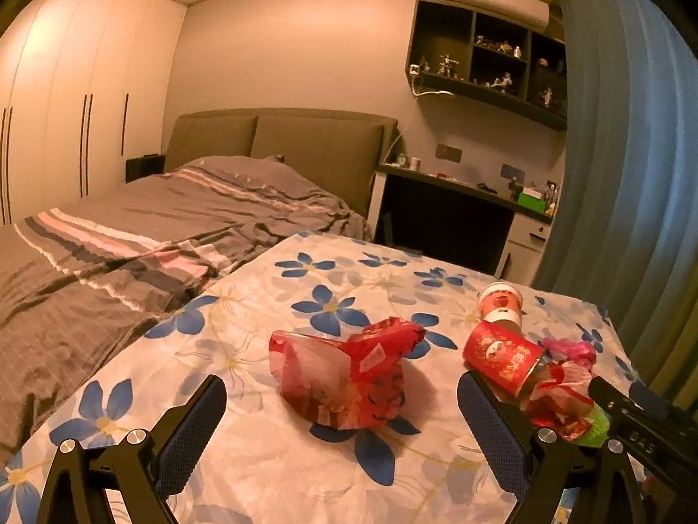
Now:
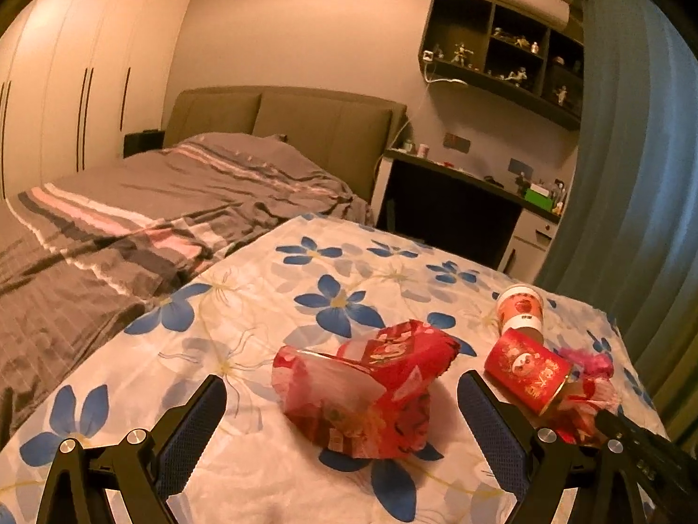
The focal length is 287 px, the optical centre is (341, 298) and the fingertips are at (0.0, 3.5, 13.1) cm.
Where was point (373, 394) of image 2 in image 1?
[347, 369]
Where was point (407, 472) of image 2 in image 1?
[386, 444]
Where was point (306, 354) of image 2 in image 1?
[293, 336]
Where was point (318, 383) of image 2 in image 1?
[306, 364]
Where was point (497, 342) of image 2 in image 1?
[471, 333]
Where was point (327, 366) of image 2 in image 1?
[310, 346]
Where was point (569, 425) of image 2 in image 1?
[546, 410]
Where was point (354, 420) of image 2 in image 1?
[337, 397]
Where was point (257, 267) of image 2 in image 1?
[258, 281]
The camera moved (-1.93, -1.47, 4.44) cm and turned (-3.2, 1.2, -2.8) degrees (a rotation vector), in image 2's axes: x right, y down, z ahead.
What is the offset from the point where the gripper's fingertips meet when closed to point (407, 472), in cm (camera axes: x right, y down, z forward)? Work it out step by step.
In image 1: (386, 444)
Lens distortion: too large to triangulate
Estimated depth ≈ 16.9 cm
Right of the camera ≈ 4.6 cm
Down from the camera ≈ 12.2 cm
Offset = (right, down, depth) − fingertips = (4.6, 12.2, 16.9) − (0.0, 3.5, 13.1) = (4.6, 8.7, 3.8) cm
Between the fingers? no
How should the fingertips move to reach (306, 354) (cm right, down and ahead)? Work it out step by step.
In image 1: (293, 336)
Lens distortion: small
Without the rotation = (293, 336) rotated by (3.2, -1.2, 2.8) degrees = (286, 317)
Shift in y = 317 − 354 = -37 px
Pixels from centre = 317 − 298 = 19 px
Depth = (focal length × move down − pixels from centre × move ahead) ÷ shift = (287 × (-1.47) − 19 × 4.44) ÷ (-37) = (-421.89 − 84.36) ÷ (-37) = -506.25 ÷ (-37) = 13.7 cm
Right of the camera = (x − centre x) × depth ÷ focal length = (306 − 341) × 13.7 ÷ 287 = -1.7 cm
Down from the camera = (y − centre y) × depth ÷ focal length = (354 − 298) × 13.7 ÷ 287 = 2.7 cm
Offset = (right, down, depth) − fingertips = (-1.7, 2.7, 13.7) − (0.0, 3.5, 13.1) = (-1.7, -0.8, 0.6) cm
Between the fingers? maybe
